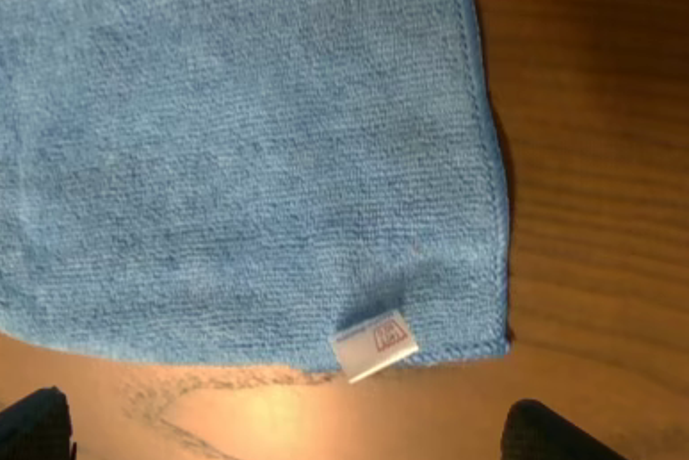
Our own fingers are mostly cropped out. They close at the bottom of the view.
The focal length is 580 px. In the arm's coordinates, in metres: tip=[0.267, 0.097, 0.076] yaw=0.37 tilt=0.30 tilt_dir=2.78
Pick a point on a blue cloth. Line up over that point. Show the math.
Blue cloth: pixel (114, 127)
Spot straight below the gripper: (350, 280)
Error right in the image ~ -0.078 m
Error up in the image ~ 0.045 m
Image right, in the arm's axes = (cos(yaw), sin(yaw)) = (cos(0.37), sin(0.37)) = (0.932, 0.362)
Image up, in the arm's axes = (-sin(yaw), cos(yaw)) = (-0.362, 0.932)
Move = error right * image right + error up * image up = -0.078 * (0.932, 0.362) + 0.045 * (-0.362, 0.932) = (-0.089, 0.014) m
Target = tip + move = (0.267, 0.097) + (-0.089, 0.014) = (0.178, 0.111) m
Length of the move = sqrt((-0.089)**2 + 0.014**2) = 0.090 m
Lined up already (within 0.02 m)? 0.090 >= 0.02, so no
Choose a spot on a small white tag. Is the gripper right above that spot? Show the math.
Small white tag: pixel (374, 343)
Spot straight below the gripper: (350, 280)
Error right in the image ~ 0.008 m
Error up in the image ~ -0.018 m
Image right, in the arm's axes = (cos(yaw), sin(yaw)) = (cos(0.37), sin(0.37)) = (0.932, 0.362)
Image up, in the arm's axes = (-sin(yaw), cos(yaw)) = (-0.362, 0.932)
Move = error right * image right + error up * image up = 0.008 * (0.932, 0.362) + (-0.018) * (-0.362, 0.932) = (0.014, -0.014) m
Target = tip + move = (0.267, 0.097) + (0.014, -0.014) = (0.281, 0.083) m
Length of the move = sqrt(0.014**2 + (-0.014)**2) = 0.01980 m
Lined up (within 0.02 m)? 0.01980 < 0.02, so yes
